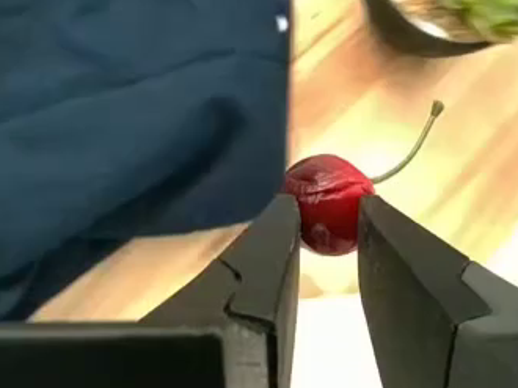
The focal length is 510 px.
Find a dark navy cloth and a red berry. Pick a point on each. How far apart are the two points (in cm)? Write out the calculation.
Dark navy cloth: at (66, 82), depth ≈ 27.7 cm
Red berry: at (330, 179), depth ≈ 11.0 cm
Gap in the image plane ≈ 13.6 cm
Depth gap = 27.7 − 11.0 = 16.7 cm
Straight-line distance = √(gap in the image plane² + depth gap²) = √(13.6² + 16.7²) = 21.5 cm
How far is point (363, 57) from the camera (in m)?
0.328
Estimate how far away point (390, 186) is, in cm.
31.9
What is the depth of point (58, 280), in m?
0.261
